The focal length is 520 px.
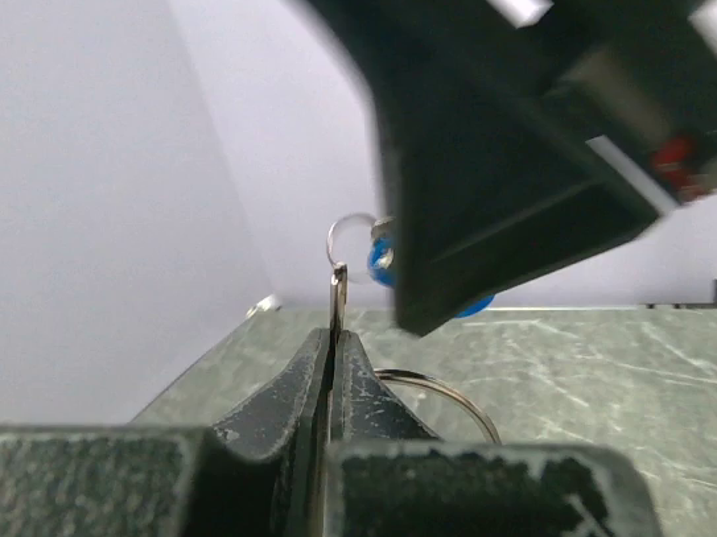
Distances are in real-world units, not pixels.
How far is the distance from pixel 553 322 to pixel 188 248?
55.8 cm

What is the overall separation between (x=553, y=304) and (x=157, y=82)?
67.2cm

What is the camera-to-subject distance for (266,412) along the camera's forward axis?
0.280 ft

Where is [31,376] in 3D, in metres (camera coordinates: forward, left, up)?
(0.612, 0.394, -0.130)

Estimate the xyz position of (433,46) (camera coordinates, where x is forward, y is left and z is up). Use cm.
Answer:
(8.3, -1.2, 3.5)

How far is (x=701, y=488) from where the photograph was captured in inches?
15.90

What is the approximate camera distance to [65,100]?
651 mm

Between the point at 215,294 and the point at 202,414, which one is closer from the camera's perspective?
the point at 202,414

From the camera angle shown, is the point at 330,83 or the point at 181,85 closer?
the point at 330,83

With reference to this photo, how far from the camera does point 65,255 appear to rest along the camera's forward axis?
25.61 inches

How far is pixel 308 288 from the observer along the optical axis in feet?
3.11

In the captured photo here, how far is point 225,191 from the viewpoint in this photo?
895mm

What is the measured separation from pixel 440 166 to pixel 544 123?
1.02 inches

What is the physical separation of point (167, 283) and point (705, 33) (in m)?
0.79

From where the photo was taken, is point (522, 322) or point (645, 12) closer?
point (645, 12)

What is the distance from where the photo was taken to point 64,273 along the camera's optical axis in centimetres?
64.9

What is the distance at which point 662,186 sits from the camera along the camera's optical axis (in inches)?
4.13

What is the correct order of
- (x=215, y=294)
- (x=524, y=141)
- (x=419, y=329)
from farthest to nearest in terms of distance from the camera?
(x=215, y=294), (x=419, y=329), (x=524, y=141)

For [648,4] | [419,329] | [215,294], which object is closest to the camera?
[648,4]

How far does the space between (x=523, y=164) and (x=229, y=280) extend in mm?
831

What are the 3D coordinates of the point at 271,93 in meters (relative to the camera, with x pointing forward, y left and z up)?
(0.794, 0.133, 0.267)

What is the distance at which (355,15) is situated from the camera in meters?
0.09

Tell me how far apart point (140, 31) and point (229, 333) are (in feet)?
1.61
